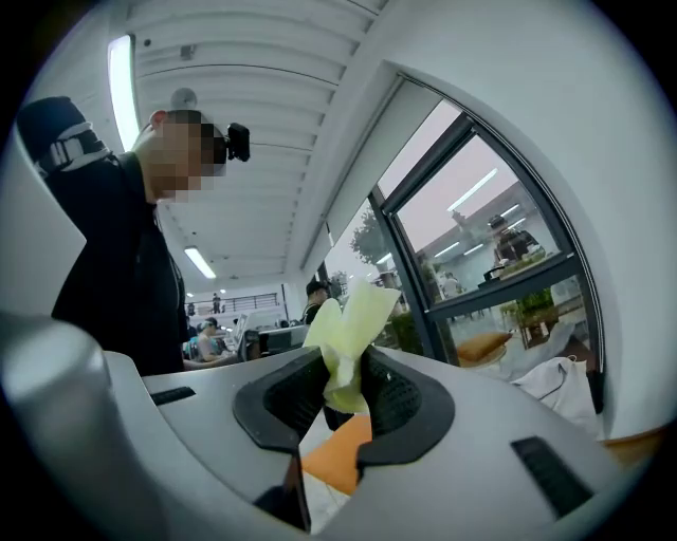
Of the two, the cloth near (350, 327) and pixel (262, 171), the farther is pixel (262, 171).
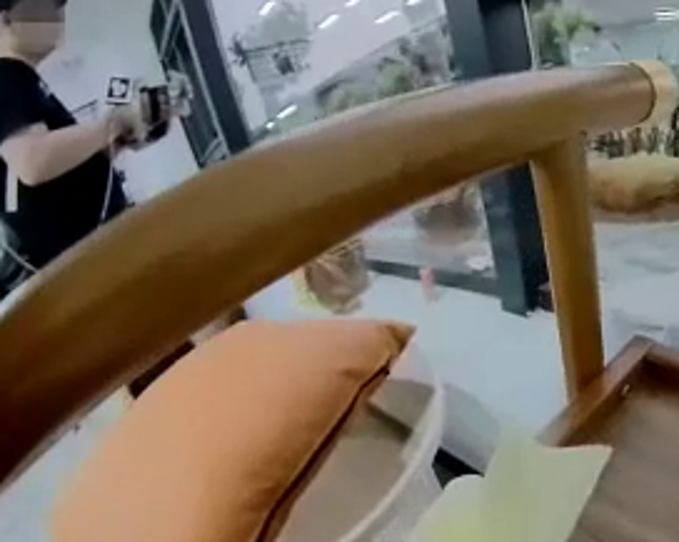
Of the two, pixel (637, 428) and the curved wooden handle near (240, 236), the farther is pixel (637, 428).
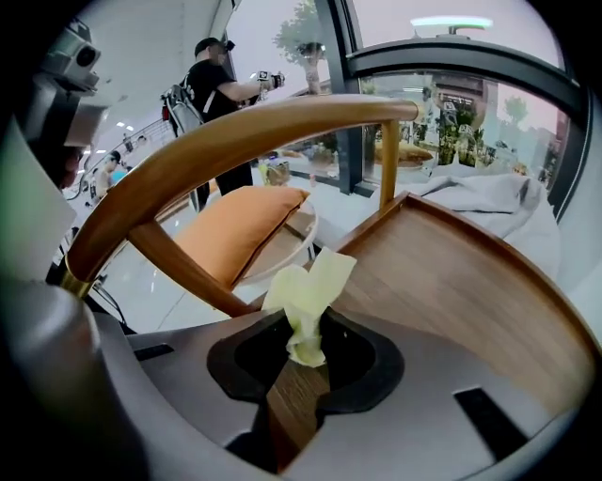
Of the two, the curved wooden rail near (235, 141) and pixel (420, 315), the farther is pixel (420, 315).
